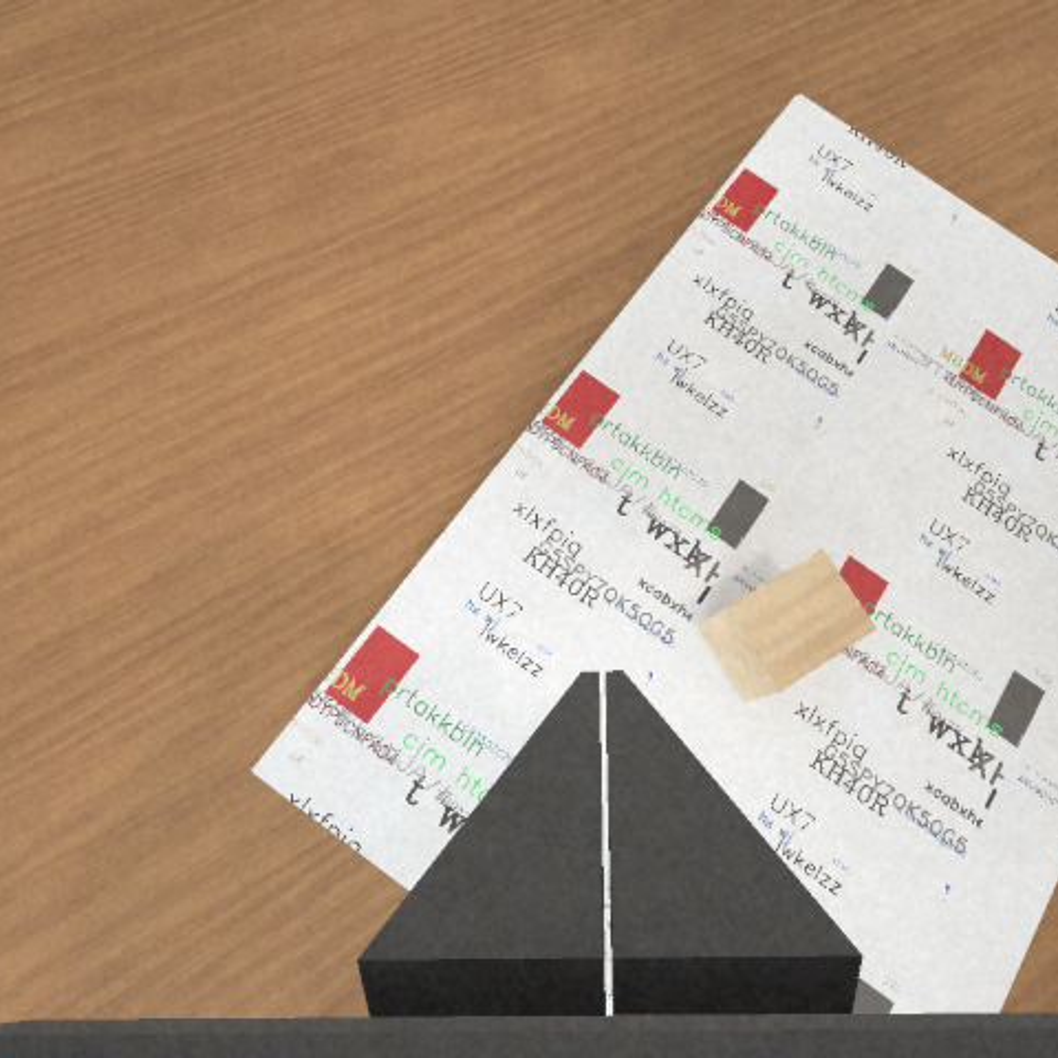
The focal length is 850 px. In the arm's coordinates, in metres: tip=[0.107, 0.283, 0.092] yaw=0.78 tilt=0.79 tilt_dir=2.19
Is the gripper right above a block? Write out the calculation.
Block: pixel (787, 627)
Going straight down, the gripper lands at: (546, 739)
Error right in the picture ≈ 0.050 m
Error up in the picture ≈ 0.022 m
Picture right, in the arm's axes = (cos(yaw), sin(yaw)) = (cos(0.78), sin(0.78)) = (0.711, 0.703)
Picture up, in the arm's axes = (-sin(yaw), cos(yaw)) = (-0.703, 0.711)
Move = error right × picture right + error up × picture up = 0.050 × (0.711, 0.703) + 0.022 × (-0.703, 0.711) = (0.020, 0.051) m
Target = tip + move = (0.107, 0.283) + (0.020, 0.051) = (0.127, 0.334) m
Distance to move = √(0.020² + 0.051²) = 0.055 m
Lined up (within 0.02 m)? 0.055 ≥ 0.02, so no
